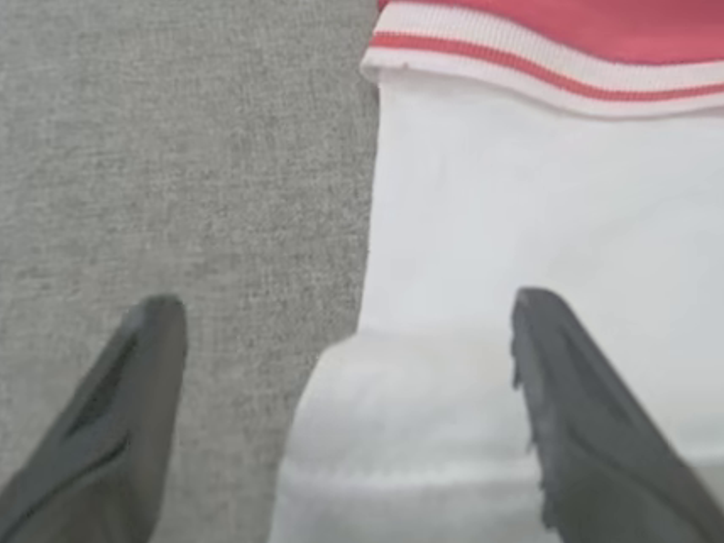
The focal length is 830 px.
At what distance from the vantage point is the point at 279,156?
16.4 centimetres

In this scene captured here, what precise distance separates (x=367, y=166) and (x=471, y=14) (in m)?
0.039

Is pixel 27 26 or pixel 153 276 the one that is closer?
pixel 153 276

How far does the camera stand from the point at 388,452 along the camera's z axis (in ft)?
0.373

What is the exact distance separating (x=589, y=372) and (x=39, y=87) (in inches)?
5.37

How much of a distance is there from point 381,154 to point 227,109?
0.035 meters

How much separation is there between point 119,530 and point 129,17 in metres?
0.142

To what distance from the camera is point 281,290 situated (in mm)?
146

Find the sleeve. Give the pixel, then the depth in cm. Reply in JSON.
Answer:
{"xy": [718, 278], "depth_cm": 13.2}

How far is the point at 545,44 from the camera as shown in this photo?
167 millimetres

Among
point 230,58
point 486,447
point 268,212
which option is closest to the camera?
point 486,447

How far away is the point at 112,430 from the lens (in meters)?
0.081

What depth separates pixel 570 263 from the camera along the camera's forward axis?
140 millimetres

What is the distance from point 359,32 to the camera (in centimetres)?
18.6

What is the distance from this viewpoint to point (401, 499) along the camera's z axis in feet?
0.368

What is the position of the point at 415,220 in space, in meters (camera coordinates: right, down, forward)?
(0.010, -0.009, 0.152)

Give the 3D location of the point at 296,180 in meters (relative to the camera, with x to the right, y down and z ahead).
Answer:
(-0.013, -0.018, 0.160)

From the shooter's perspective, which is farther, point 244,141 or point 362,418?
point 244,141
